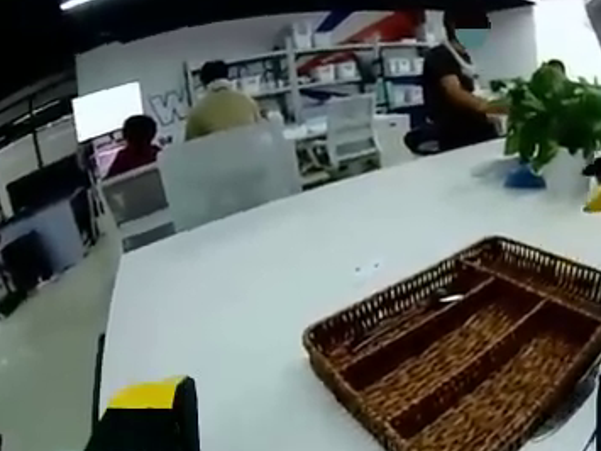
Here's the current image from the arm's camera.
The straight-line distance between the potted plant at (562,126) and the surface at (517,148) is 13.7 centimeters.
From the viewpoint of this photo, the potted plant at (562,126) is 62.0 centimeters away.
The camera sees the surface at (239,185) at a depth of 118.1 centimeters.
In this photo, of the surface at (540,107) and the surface at (430,95), the more distant one is the surface at (430,95).
Looking through the camera, the surface at (227,222) is about 104.9 centimeters away.
The camera sees the surface at (529,189) at a depth of 80.7 centimeters.
